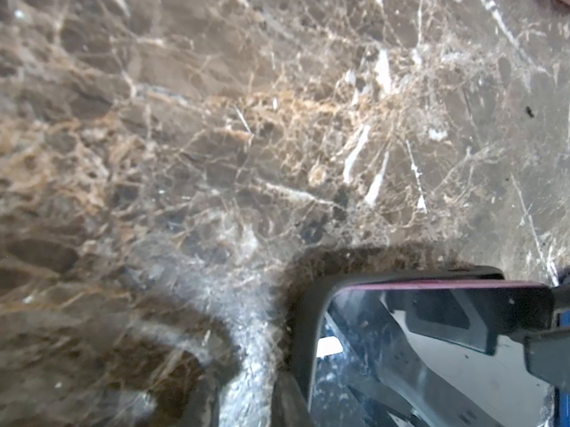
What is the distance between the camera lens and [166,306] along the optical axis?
8.8 centimetres

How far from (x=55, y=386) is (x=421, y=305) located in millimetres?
133

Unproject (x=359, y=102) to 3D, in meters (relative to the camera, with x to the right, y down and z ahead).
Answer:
(0.027, -0.040, 0.132)

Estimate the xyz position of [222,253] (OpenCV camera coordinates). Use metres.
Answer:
(-0.019, 0.011, 0.098)

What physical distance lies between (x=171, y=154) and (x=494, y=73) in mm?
195

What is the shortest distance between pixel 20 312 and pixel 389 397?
0.428 feet

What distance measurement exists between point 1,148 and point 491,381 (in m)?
0.23

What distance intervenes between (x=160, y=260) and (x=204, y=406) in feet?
0.12

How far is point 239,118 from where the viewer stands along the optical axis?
3.87 inches

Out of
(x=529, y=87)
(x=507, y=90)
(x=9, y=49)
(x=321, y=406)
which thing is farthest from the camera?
(x=529, y=87)

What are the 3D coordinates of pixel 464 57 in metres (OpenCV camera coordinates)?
(0.088, -0.074, 0.180)

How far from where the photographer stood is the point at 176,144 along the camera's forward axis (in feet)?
0.28

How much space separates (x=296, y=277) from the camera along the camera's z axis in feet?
0.38

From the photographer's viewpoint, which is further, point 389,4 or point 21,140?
point 389,4

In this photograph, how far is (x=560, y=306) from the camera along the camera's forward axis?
19.1 cm

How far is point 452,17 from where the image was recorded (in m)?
0.17

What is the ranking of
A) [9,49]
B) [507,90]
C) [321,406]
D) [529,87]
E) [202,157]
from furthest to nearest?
[529,87], [507,90], [321,406], [202,157], [9,49]

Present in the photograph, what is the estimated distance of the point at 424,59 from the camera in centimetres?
15.7

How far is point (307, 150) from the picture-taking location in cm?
11.6

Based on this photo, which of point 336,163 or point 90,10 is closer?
point 90,10

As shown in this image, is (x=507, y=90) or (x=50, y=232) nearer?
(x=50, y=232)

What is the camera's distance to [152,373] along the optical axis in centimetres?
8.6

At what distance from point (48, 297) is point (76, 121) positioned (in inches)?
1.48
